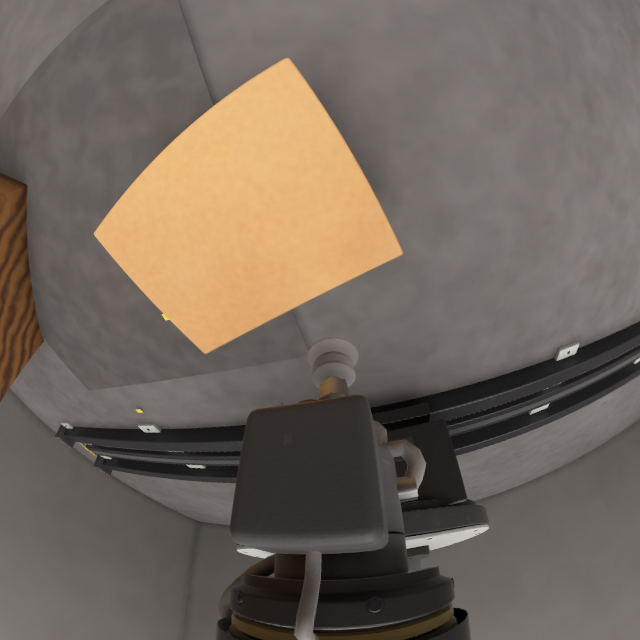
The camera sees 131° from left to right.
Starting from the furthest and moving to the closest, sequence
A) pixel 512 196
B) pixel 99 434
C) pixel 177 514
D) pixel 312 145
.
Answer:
1. pixel 177 514
2. pixel 99 434
3. pixel 512 196
4. pixel 312 145

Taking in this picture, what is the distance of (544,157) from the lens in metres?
0.211

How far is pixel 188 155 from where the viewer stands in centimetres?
13.0

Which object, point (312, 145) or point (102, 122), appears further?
point (102, 122)

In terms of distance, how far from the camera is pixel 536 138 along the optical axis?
0.652 feet

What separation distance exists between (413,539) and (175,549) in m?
1.664

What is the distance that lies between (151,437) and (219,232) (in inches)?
23.66

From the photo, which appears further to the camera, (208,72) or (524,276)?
(524,276)

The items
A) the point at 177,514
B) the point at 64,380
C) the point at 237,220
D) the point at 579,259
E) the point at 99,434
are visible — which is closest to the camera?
the point at 237,220

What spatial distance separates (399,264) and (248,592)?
1.030 ft

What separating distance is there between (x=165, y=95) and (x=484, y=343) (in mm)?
525

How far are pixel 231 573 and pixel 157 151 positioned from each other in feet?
6.080

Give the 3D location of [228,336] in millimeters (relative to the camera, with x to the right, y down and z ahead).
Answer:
(-73, 13, 214)

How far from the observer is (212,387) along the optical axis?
17.49 inches

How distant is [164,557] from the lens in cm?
96.5

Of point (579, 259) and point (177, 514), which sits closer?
point (579, 259)

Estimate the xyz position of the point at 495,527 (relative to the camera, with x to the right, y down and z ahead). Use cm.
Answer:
(89.3, 105.5, 93.8)

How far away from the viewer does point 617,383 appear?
0.449 meters

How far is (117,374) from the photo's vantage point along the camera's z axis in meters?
0.429

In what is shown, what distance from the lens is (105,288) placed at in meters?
0.314

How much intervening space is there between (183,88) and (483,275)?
1.316 feet

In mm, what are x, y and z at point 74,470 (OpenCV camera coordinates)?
(-1041, 638, 729)

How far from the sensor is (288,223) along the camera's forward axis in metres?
0.160
